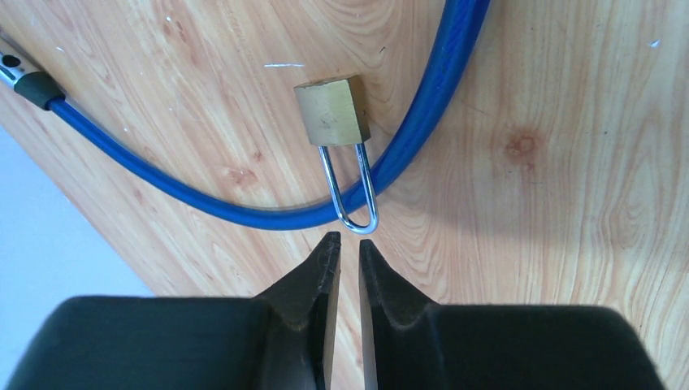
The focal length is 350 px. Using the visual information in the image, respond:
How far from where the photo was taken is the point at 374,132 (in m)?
0.153

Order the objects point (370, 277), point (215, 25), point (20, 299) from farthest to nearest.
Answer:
point (20, 299)
point (215, 25)
point (370, 277)

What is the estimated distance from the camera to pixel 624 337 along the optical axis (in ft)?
0.107

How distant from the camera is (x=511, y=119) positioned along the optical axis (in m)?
0.120

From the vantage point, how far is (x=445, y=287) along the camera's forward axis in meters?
0.196

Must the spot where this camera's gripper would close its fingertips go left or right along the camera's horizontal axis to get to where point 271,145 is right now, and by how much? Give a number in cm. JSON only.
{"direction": "left", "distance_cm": 4.3}

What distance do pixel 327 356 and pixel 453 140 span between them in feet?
0.295

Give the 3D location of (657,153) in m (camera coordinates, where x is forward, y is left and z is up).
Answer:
(0.105, -0.093, 0.013)

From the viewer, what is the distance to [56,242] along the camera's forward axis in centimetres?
49.4

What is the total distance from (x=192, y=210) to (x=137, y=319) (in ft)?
0.963

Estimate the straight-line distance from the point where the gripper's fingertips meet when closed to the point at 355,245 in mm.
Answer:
66

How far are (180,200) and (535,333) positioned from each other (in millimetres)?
289

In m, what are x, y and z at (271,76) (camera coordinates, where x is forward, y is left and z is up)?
(0.162, 0.037, 0.056)

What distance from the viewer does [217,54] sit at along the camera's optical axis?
0.171 meters

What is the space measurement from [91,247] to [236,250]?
36.9 centimetres

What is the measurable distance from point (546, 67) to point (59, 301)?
65.1 cm

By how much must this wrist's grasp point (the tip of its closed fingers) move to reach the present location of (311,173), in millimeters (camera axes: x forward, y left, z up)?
(42, 21, 32)

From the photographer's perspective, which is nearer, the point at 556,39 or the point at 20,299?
the point at 556,39

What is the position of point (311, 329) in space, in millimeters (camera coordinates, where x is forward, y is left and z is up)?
(62, 7, -23)

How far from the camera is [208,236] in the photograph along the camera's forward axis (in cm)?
32.2

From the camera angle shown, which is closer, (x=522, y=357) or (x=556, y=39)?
(x=522, y=357)

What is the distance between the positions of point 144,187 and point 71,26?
0.145 m

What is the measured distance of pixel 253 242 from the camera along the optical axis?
281mm

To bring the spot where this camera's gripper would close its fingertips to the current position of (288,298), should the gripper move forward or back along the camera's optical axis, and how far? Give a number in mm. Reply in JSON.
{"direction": "back", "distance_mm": 70}

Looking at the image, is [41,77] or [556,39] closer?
[556,39]

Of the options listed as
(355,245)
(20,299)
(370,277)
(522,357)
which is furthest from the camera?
(20,299)

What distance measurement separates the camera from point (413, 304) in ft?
0.256
